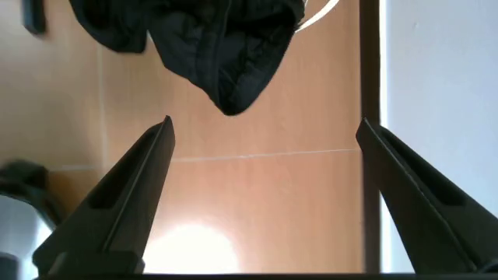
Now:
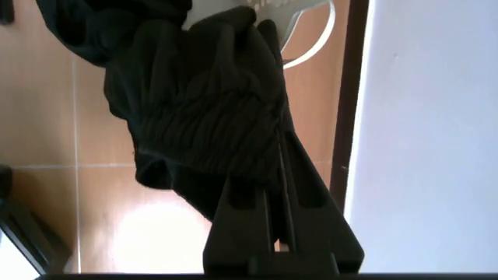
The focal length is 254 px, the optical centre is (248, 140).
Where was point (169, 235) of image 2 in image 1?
[199, 233]
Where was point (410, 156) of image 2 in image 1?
[450, 122]
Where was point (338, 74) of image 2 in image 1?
[357, 56]
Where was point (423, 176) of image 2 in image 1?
[469, 140]
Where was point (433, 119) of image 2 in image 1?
[470, 76]
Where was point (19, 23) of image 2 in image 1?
[50, 32]
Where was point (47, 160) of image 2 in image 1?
[78, 160]
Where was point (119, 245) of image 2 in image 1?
[150, 245]
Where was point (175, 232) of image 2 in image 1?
[205, 230]
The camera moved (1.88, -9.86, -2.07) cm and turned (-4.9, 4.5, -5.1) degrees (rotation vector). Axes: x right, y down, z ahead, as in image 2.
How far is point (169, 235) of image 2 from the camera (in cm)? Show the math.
Match in image 1: (199, 233)
Lens distortion: small
With the camera's turn undone = (199, 233) rotated by (4.9, -4.5, 5.1) degrees = (172, 205)
Disparity in y = 205 - 235 = -30 px
Pixels from centre = 205 - 140 = 65 px
Depth = (focal length × move down - pixels from centre × move ahead) / disparity = (254 × (-9.86) - 65 × (-2.07)) / (-30) = (-2504.44 - (-134.55)) / (-30) = -2369.89 / (-30) = 79.0 cm
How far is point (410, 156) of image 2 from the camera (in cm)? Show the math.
Match in image 1: (450, 122)
Lens distortion: small
With the camera's turn undone = (450, 122) rotated by (4.9, -4.5, 5.1) degrees = (422, 118)
Disparity in y = 118 - 156 = -38 px
Pixels from centre = 118 - 140 = -22 px
Depth = (focal length × move down - pixels from centre × move ahead) / disparity = (254 × (-9.86) - (-22) × (-2.07)) / (-38) = (-2504.44 - 45.54) / (-38) = -2549.98 / (-38) = 67.1 cm
